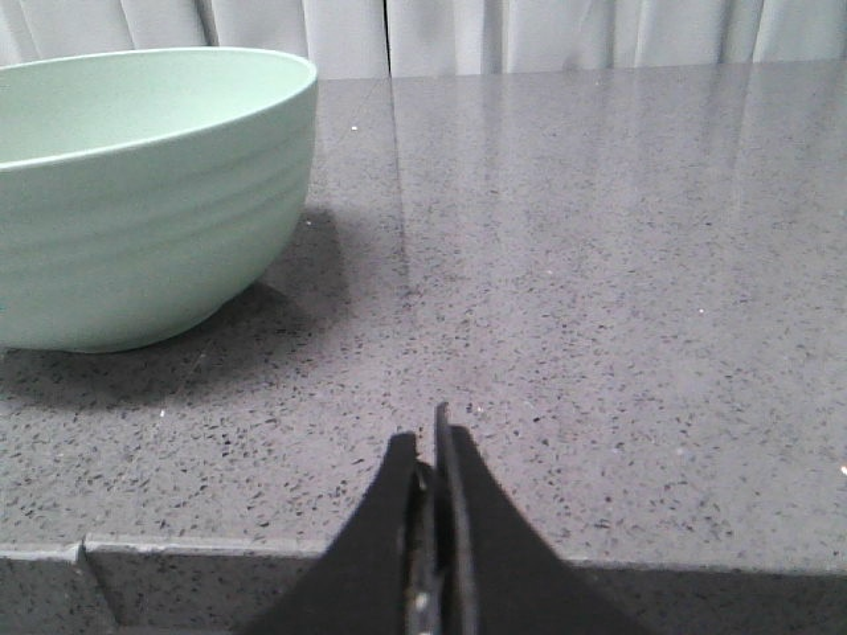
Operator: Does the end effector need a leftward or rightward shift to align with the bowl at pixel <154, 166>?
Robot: left
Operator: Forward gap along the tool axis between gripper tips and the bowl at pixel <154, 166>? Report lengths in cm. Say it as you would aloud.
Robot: ten centimetres
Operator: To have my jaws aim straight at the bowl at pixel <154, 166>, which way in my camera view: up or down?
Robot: up
